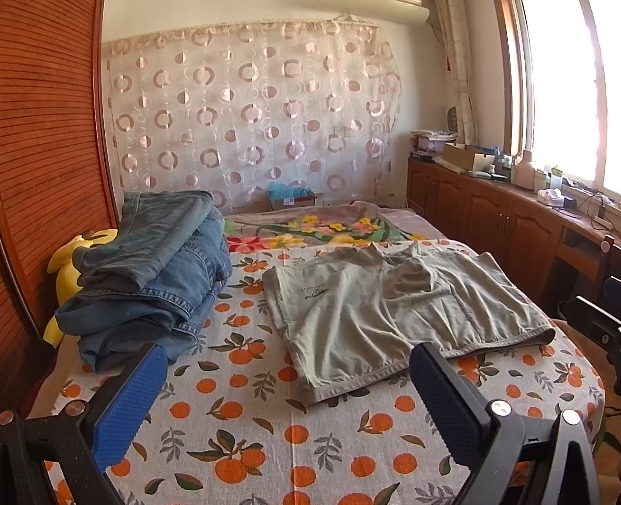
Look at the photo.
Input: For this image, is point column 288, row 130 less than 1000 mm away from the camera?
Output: No
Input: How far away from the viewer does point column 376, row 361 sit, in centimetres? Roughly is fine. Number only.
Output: 29
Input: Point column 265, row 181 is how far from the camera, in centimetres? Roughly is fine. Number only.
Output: 214
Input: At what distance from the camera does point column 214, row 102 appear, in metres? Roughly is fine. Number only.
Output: 1.82
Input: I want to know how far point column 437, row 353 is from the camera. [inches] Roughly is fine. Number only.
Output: 4
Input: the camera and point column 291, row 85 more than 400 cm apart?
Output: No
